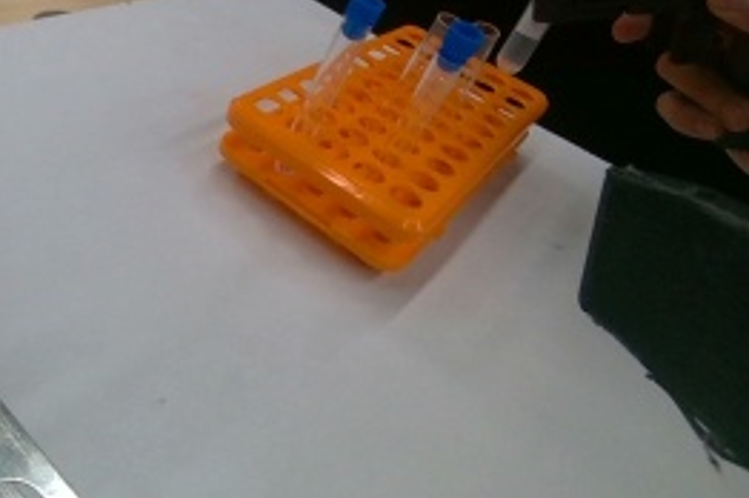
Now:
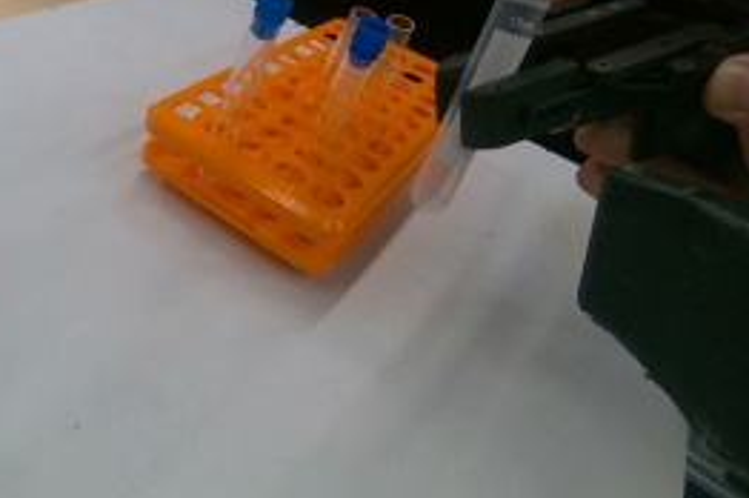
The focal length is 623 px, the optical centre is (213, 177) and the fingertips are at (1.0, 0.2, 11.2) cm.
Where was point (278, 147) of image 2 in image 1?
[356, 146]
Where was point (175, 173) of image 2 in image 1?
[253, 166]
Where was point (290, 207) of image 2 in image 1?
[368, 204]
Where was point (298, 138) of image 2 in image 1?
[375, 139]
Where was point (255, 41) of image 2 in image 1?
[344, 41]
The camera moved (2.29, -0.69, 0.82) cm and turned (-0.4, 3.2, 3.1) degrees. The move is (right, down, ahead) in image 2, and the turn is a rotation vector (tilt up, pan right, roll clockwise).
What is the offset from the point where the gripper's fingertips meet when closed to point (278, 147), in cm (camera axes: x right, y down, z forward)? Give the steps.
Same point in image 1: (356, 146)
Lens distortion: small
With the camera's turn undone = (356, 146) rotated by (0.4, -3.2, -3.1) degrees = (318, 135)
Parallax in x = 318 − 278 = 40 px
Pixels from centre = 318 − 213 = 105 px
Depth = (focal length × move right − pixels from centre × move ahead) / parallax = (623 × 2.29 − 105 × 0.82) / 40 = (1426.67 − 86.1) / 40 = 1340.57 / 40 = 33.5 cm
Right of the camera = (x − centre x) × depth / focal length = (278 − 213) × 33.5 / 623 = 3.5 cm
Down from the camera = (y − centre y) × depth / focal length = (147 − 177) × 33.5 / 623 = -1.6 cm
Offset = (right, down, depth) − fingertips = (3.5, -1.6, 33.5) − (1.0, 0.2, 11.2) = (2.5, -1.8, 22.3) cm
Would the fingertips close on that exact spot? no
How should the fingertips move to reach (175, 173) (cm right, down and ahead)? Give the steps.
Same point in image 1: (253, 166)
Lens distortion: small
With the camera's turn undone = (253, 166) rotated by (0.4, -3.2, -3.1) degrees = (217, 160)
Parallax in x = 217 − 175 = 42 px
Pixels from centre = 217 − 213 = 4 px
Depth = (focal length × move right − pixels from centre × move ahead) / parallax = (623 × 2.29 − 4 × 0.82) / 42 = (1426.67 − 3.28) / 42 = 1423.39 / 42 = 33.9 cm
Right of the camera = (x − centre x) × depth / focal length = (175 − 213) × 33.9 / 623 = -2.1 cm
Down from the camera = (y − centre y) × depth / focal length = (173 − 177) × 33.9 / 623 = -0.2 cm
Offset = (right, down, depth) − fingertips = (-2.1, -0.2, 33.9) − (1.0, 0.2, 11.2) = (-3.1, -0.4, 22.7) cm
Would the fingertips close on that exact spot? no
